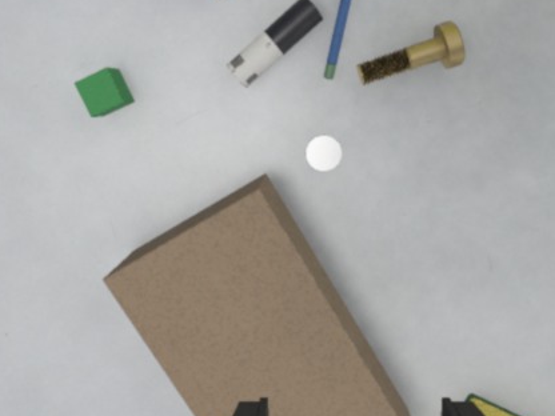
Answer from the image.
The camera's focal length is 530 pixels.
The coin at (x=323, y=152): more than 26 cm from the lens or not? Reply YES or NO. YES
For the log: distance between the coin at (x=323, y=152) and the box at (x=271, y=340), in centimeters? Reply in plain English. A string stretched from the coin at (x=323, y=152) to the box at (x=271, y=340) would measure 13.7 cm.
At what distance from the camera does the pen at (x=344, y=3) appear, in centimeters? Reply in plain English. The depth of the pen at (x=344, y=3) is 35.8 cm.
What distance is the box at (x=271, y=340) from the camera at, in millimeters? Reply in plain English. The range from the camera to the box at (x=271, y=340) is 346 mm.
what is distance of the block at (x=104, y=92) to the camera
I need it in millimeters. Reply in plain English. Along the camera's viewing axis, the block at (x=104, y=92) is 360 mm out.
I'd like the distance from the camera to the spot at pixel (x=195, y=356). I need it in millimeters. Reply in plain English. Measured from the camera, the spot at pixel (x=195, y=356) is 351 mm away.
